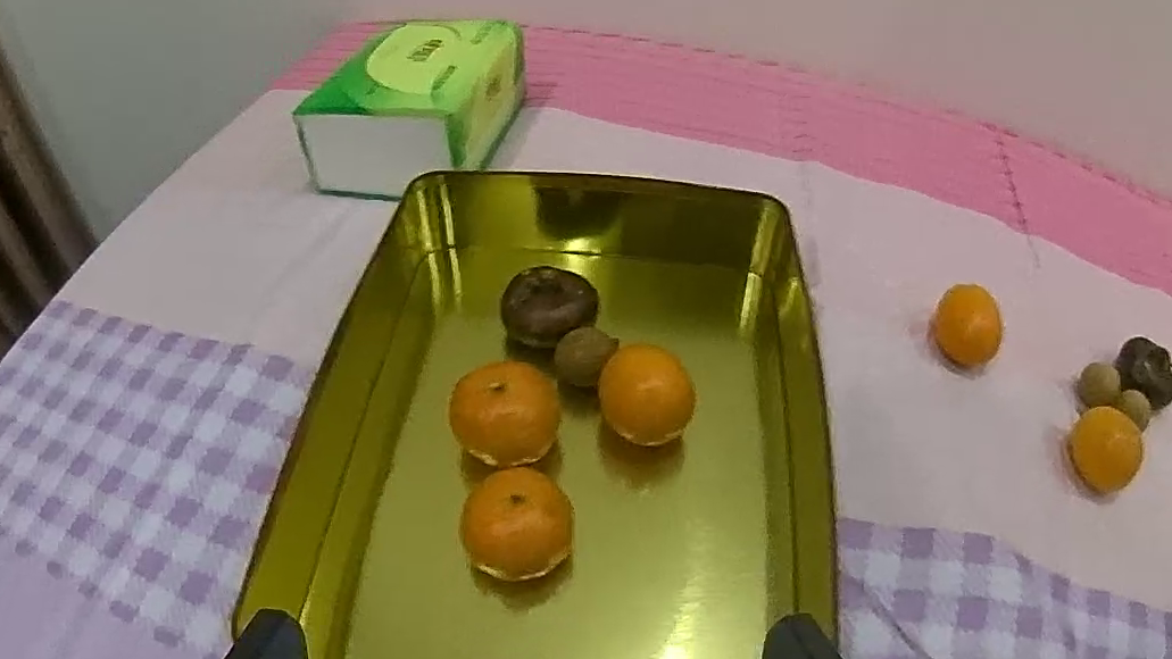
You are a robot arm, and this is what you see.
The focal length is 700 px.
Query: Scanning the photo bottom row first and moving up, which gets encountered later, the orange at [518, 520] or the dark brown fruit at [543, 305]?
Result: The dark brown fruit.
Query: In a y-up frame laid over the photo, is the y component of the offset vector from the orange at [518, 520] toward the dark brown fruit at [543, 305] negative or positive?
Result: Positive.
